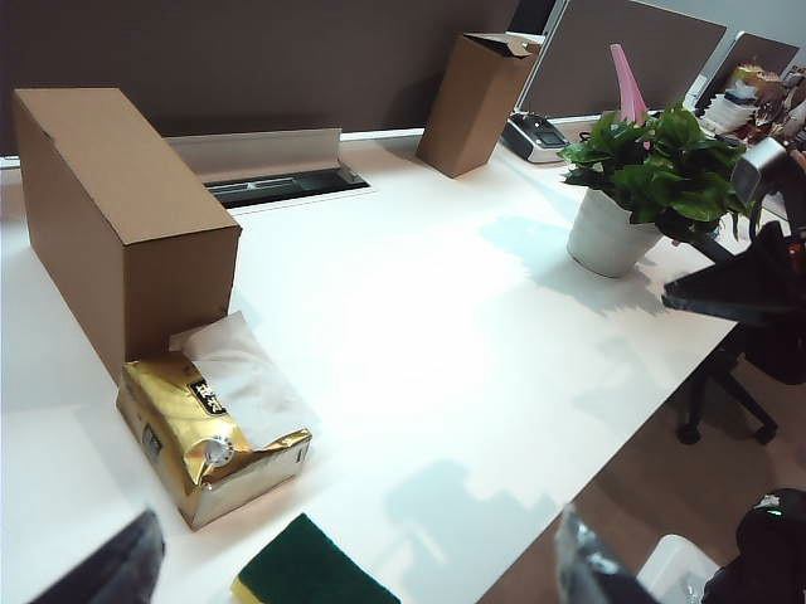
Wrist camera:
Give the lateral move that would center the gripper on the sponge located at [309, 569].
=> Left by 6.9 cm
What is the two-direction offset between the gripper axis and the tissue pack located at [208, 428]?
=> Left by 15.0 cm, then down by 21.7 cm
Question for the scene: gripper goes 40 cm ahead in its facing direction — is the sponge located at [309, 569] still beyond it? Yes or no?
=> No
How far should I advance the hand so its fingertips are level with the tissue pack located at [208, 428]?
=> Approx. 27.1 cm
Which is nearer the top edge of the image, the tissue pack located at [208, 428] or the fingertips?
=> The tissue pack located at [208, 428]
